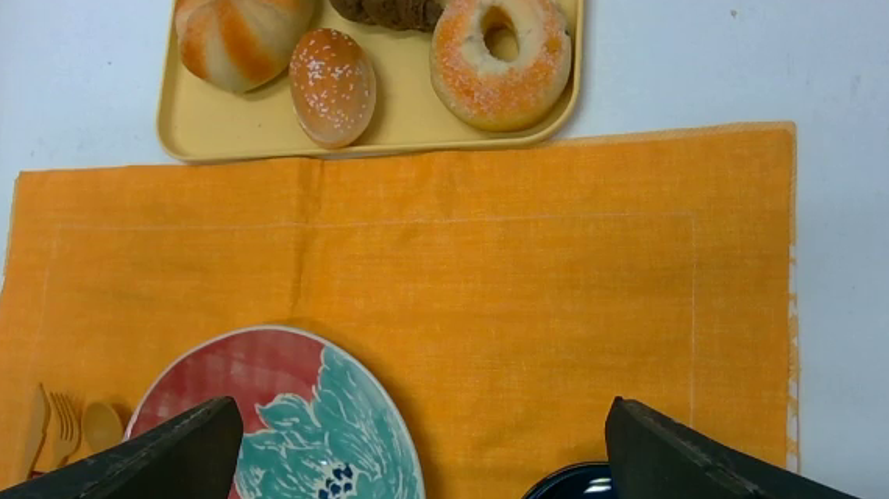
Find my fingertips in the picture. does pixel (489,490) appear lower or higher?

Lower.

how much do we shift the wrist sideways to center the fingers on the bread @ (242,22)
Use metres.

0.117 meters to the left.

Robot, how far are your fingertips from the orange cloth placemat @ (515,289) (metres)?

Approx. 0.224 meters.

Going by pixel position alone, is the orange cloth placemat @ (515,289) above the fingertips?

Yes.

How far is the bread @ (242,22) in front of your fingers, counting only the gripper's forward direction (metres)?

Approx. 0.325 meters.

